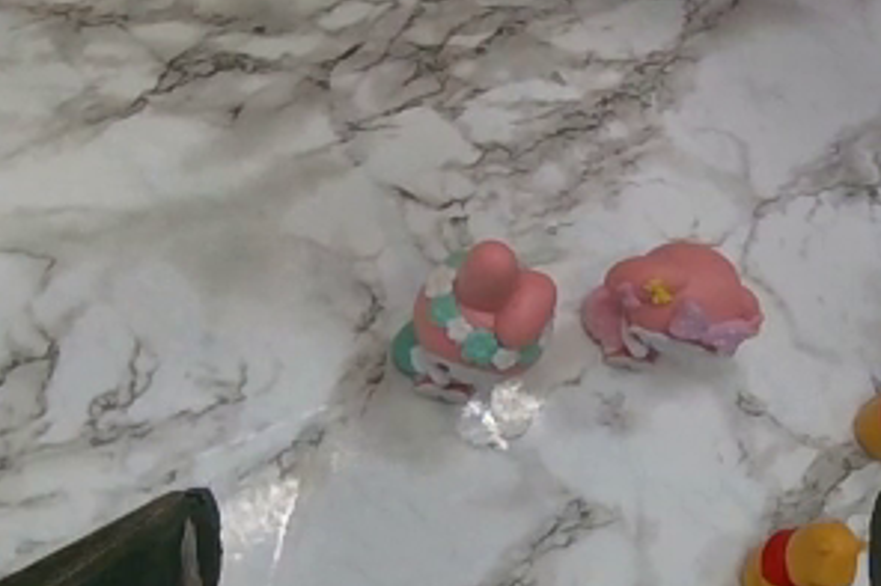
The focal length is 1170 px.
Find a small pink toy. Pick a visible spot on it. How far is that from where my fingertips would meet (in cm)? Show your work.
Where the fingertips would meet: at (538, 518), depth ≈ 14.9 cm
Small pink toy: at (662, 298), depth ≈ 39.0 cm
Ahead = object depth − fingertip depth = 39.0 − 14.9 = 24.1 cm
Right of the fingertips ≈ 3.1 cm
Down from the fingertips ≈ -4.3 cm
Distance = √(ahead² + right² + down²) = √(24.1² + 3.1² + (-4.3)²) = 24.7 cm
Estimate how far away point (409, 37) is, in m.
0.443
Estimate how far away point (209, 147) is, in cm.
38.9
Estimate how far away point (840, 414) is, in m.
0.475
